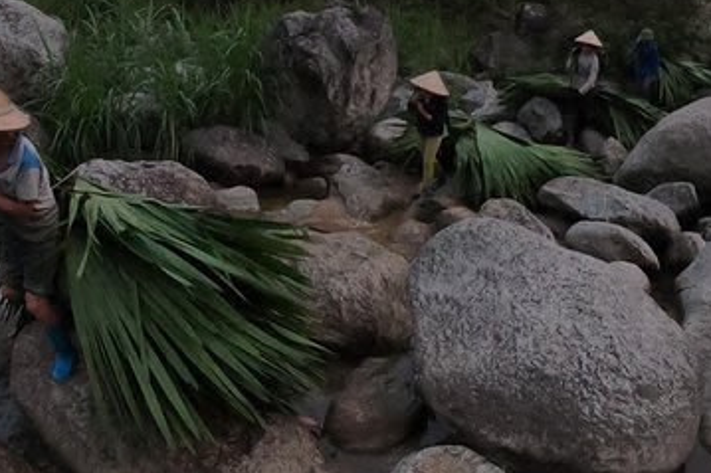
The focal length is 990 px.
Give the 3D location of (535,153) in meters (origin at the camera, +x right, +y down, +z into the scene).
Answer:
(1.44, -0.68, 8.17)

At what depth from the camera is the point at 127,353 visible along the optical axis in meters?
3.93

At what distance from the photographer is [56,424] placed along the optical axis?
4399 mm

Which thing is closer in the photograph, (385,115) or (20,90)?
(20,90)

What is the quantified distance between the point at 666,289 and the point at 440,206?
69.1 inches

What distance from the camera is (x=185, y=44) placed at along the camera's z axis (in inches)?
327

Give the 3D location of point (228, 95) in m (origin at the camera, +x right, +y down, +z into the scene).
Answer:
(-1.07, -1.18, 8.23)

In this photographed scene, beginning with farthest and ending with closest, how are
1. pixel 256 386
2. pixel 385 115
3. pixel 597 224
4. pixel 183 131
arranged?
pixel 385 115
pixel 183 131
pixel 597 224
pixel 256 386

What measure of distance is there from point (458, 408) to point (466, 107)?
19.4ft

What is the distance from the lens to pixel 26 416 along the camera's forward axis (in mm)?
4671

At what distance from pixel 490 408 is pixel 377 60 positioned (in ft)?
16.2

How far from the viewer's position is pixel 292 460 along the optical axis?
4.37 m

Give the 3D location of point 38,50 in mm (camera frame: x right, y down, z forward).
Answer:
(-2642, -1549, 7967)

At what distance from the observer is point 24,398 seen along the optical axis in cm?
456

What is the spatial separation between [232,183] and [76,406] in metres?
3.93

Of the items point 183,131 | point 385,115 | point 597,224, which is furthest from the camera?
point 385,115

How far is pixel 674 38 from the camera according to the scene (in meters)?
11.8

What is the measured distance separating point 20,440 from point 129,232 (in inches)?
50.7

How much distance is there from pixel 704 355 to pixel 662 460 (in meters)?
1.06

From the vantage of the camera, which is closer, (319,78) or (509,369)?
(509,369)

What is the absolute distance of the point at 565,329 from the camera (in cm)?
458

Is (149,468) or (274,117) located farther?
(274,117)

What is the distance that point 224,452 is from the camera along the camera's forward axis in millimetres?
4220
